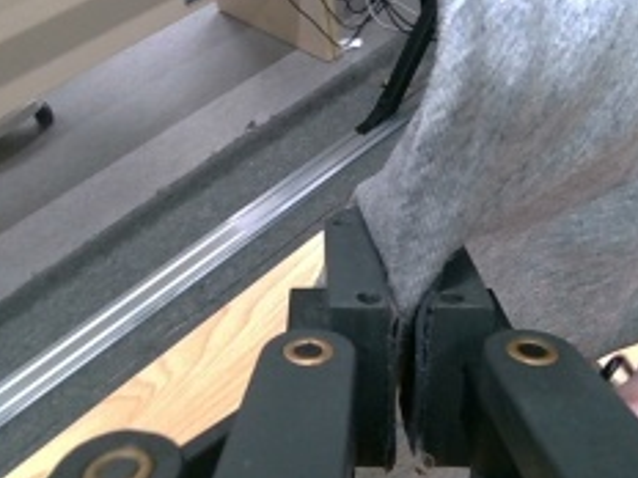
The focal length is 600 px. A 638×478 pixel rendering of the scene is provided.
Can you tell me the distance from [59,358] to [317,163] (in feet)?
2.260

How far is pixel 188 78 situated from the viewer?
173.0 centimetres

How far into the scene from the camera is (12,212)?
1457 mm

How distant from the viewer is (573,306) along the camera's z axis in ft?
0.521

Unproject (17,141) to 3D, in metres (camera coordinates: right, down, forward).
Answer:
(-0.839, -0.273, 1.653)

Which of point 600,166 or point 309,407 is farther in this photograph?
point 600,166

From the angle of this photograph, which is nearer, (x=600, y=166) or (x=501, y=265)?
(x=600, y=166)

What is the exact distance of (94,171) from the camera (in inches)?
59.47

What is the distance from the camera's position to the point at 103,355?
115.2 centimetres

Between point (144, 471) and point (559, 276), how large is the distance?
0.118m

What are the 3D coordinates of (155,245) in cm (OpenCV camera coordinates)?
(-35.8, 1.4, 130.7)

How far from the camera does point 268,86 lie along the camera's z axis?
1.643 m

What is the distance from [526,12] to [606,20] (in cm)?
1.7

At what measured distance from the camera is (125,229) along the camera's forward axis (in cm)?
135.5

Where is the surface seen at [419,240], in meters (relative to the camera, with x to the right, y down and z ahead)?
(0.015, 0.000, 0.089)

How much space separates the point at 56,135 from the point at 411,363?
174.3cm

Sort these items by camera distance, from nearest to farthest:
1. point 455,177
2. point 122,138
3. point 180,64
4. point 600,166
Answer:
point 455,177, point 600,166, point 122,138, point 180,64

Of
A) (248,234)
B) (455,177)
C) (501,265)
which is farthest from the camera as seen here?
(248,234)

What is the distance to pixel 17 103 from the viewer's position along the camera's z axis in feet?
3.888

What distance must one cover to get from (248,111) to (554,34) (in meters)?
1.543

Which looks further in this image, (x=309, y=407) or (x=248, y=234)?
(x=248, y=234)

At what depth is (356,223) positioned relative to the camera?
0.372 feet

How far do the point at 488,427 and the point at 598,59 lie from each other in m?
0.057
